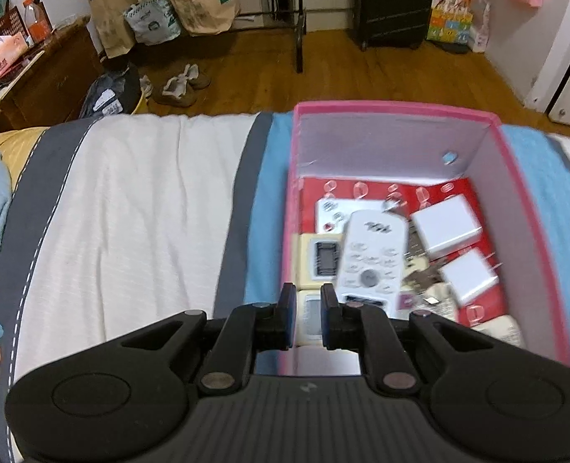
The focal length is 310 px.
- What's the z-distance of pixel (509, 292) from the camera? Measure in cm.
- 23.1 cm.
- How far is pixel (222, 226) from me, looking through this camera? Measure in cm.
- 33.6 cm.
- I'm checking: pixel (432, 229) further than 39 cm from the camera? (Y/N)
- N.
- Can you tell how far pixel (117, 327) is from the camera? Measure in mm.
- 288 mm.
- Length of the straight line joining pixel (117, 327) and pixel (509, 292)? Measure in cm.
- 39.5 cm.
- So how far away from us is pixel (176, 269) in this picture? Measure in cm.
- 31.1 cm.
